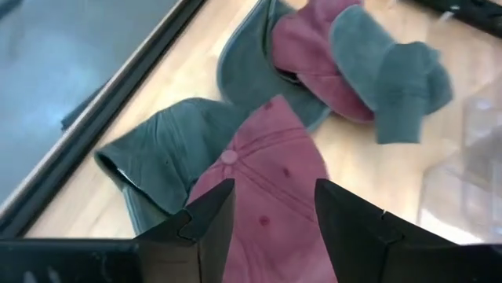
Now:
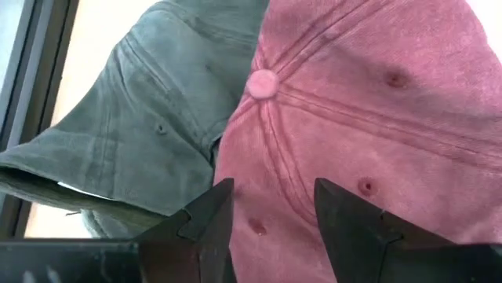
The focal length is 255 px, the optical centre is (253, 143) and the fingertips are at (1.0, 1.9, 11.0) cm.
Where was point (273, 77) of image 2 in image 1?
[236, 155]
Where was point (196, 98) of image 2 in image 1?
[192, 153]
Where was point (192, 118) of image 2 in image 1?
[186, 163]
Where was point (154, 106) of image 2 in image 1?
[168, 150]
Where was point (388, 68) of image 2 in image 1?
[286, 167]
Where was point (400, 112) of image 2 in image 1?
[289, 190]
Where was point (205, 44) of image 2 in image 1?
[207, 126]
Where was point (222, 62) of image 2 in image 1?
[213, 138]
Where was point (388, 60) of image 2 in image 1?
[286, 164]
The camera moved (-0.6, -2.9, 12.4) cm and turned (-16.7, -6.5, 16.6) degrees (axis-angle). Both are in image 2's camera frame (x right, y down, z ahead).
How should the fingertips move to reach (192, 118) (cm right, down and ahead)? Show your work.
In image 1: (186, 163)
Lens distortion: small
With the camera's turn undone = (186, 163) rotated by (16.7, 6.5, -16.6) degrees = (213, 103)
Disparity in x = 213 - 192 = 21 px
Pixels from centre = 213 - 253 = -40 px
Depth = (focal length · move right - pixels from centre · move ahead) / disparity = (255 · (-0.6) - (-40) · 12.4) / 21 = (-153 - (-496)) / 21 = 343 / 21 = 16.3 cm
Right of the camera = (x - centre x) · depth / focal length = (192 - 253) · 16.3 / 255 = -3.9 cm
Down from the camera = (y - centre y) · depth / focal length = (118 - 143) · 16.3 / 255 = -1.6 cm
From the fingertips = (right, down, depth) - fingertips = (-3.9, -1.6, 16.3) - (1.0, 1.9, 11.0) = (-4.9, -3.5, 5.3) cm
Would the fingertips close on that exact spot? no
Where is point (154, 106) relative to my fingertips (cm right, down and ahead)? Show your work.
In image 1: (168, 150)
Lens distortion: small
With the camera's turn undone = (168, 150) rotated by (16.7, 6.5, -16.6) degrees = (192, 96)
Disparity in x = 192 - 154 = 38 px
Pixels from centre = 192 - 253 = -61 px
Depth = (focal length · move right - pixels from centre · move ahead) / disparity = (255 · (-0.6) - (-61) · 12.4) / 38 = (-153 - (-756.4)) / 38 = 603.4 / 38 = 15.9 cm
Right of the camera = (x - centre x) · depth / focal length = (154 - 253) · 15.9 / 255 = -6.2 cm
Down from the camera = (y - centre y) · depth / focal length = (106 - 143) · 15.9 / 255 = -2.3 cm
From the fingertips = (right, down, depth) - fingertips = (-6.2, -2.3, 15.9) - (1.0, 1.9, 11.0) = (-7.2, -4.2, 4.9) cm
Would the fingertips close on that exact spot? no
